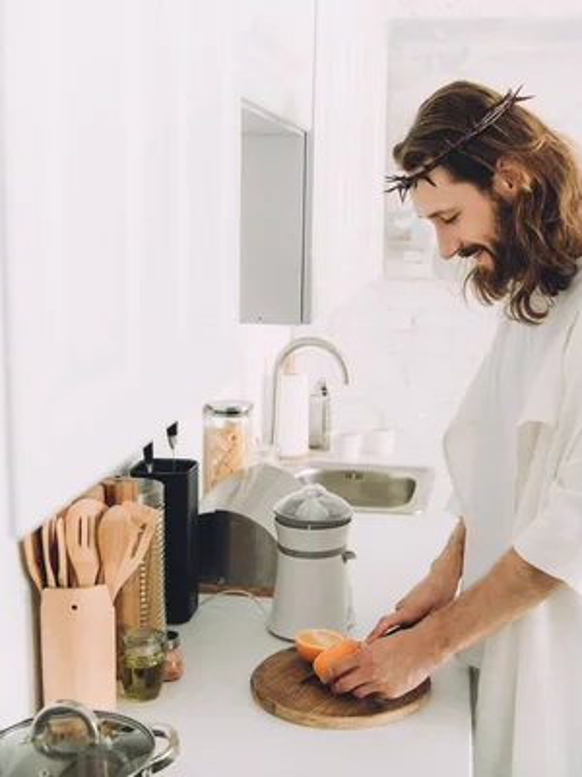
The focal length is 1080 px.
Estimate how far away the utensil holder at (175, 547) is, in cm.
169.3
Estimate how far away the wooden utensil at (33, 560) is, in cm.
124.9
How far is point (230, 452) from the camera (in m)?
2.26
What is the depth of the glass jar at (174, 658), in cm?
149.8
